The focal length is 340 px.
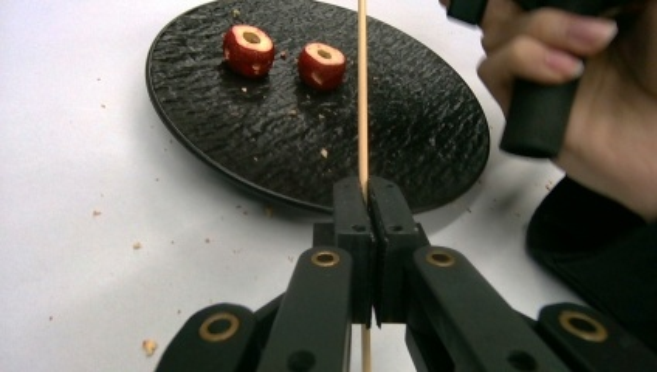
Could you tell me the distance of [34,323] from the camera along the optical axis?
11.2 centimetres

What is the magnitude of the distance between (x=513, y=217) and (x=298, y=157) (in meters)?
0.14

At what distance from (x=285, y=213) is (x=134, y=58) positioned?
0.14 metres

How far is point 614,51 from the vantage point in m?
0.14

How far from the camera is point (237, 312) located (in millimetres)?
61

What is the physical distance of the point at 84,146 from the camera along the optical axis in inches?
6.29

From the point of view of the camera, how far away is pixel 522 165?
0.786 ft

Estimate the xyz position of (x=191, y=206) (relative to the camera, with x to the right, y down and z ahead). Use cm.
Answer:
(-6.3, 0.9, 15.4)

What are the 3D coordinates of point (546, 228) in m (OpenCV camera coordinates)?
(0.119, 0.023, 0.183)

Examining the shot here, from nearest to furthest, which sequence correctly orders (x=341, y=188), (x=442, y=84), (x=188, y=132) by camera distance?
(x=341, y=188) < (x=188, y=132) < (x=442, y=84)

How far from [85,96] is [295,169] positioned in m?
0.12

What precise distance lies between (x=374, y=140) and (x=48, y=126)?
0.548 ft

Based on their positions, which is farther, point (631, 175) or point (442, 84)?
point (442, 84)

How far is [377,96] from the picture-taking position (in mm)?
231

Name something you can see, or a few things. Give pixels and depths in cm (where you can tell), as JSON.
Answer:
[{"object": "black plate", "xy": [403, 117], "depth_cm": 22.2}, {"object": "wooden skewer", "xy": [360, 93]}]

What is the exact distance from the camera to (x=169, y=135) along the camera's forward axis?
17.7 cm

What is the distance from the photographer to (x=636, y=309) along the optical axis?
0.16 meters

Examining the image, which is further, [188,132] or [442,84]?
[442,84]
